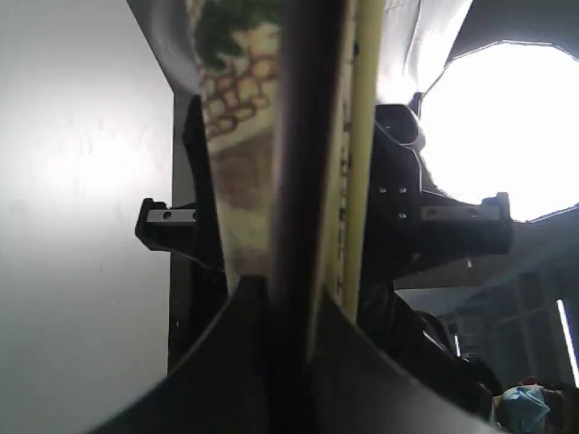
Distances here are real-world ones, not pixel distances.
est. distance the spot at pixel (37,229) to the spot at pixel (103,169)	5.4 in.
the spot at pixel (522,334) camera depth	216.6 in.
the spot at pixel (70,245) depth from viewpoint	16.3 in.
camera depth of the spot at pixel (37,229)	14.3 in.
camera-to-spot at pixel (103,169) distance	19.3 in.
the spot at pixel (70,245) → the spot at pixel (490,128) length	109.9 in.
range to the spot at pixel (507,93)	114.2 in.
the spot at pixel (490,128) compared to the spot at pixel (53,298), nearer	The spot at pixel (53,298).
